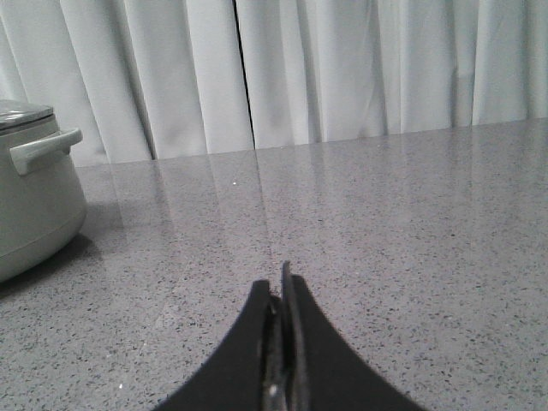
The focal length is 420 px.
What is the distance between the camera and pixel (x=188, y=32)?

73.5 cm

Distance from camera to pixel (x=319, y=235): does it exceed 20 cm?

yes

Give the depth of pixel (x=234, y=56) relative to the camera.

73.0 cm

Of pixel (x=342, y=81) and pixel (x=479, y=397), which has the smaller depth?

pixel (x=479, y=397)

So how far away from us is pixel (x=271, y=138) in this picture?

78.4 cm

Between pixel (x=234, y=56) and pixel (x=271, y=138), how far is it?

15.8 cm

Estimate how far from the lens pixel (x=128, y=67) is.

76.4 cm

